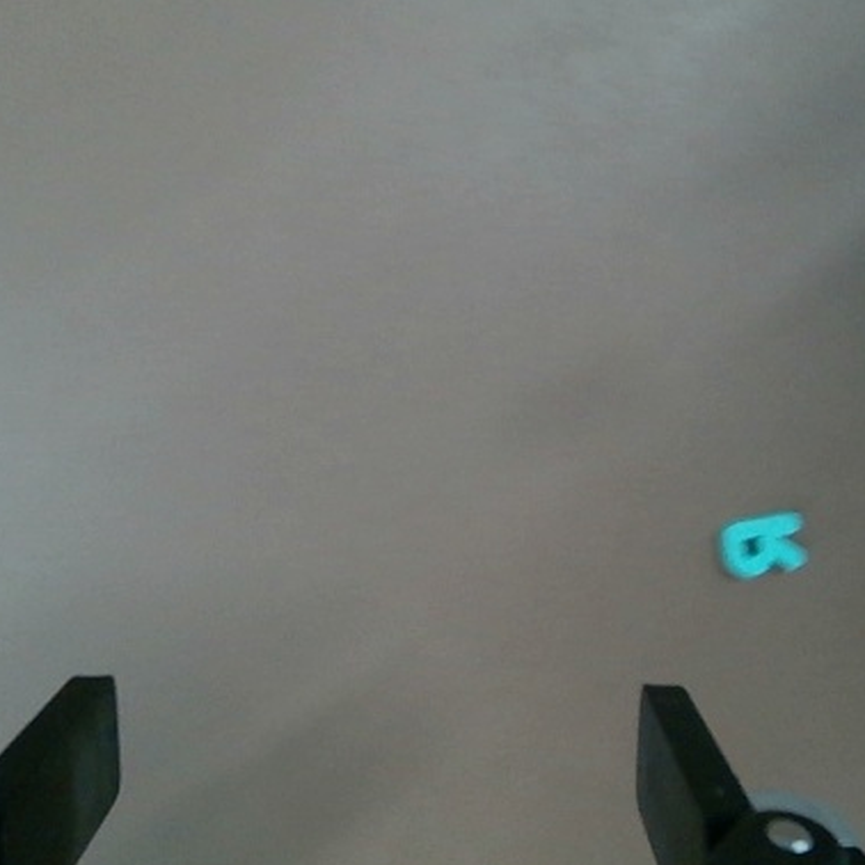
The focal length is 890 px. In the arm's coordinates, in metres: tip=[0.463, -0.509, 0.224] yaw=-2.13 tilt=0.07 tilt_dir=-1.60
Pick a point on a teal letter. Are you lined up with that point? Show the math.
Teal letter: at (763, 548)
Where the gripper would land: (380, 506)
Offset right in the image ≈ 0.171 m
Offset up in the image ≈ -0.024 m
Image right, in the arm's axes = (cos(yaw), sin(yaw)) = (cos(-2.13), sin(-2.13)) = (-0.531, -0.848)
Image up, in the arm's axes = (-sin(yaw), cos(yaw)) = (0.848, -0.531)
Move = offset right × image right + offset up × image up = 0.171 × (-0.531, -0.848) + (-0.024) × (0.848, -0.531) = (-0.111, -0.132) m
New position = tip + move = (0.463, -0.509) + (-0.111, -0.132) = (0.352, -0.641) m
Distance to move = √((-0.111)² + (-0.132)²) = 0.172 m
Lined up (within 0.02 m)? 0.172 ≥ 0.02, so no
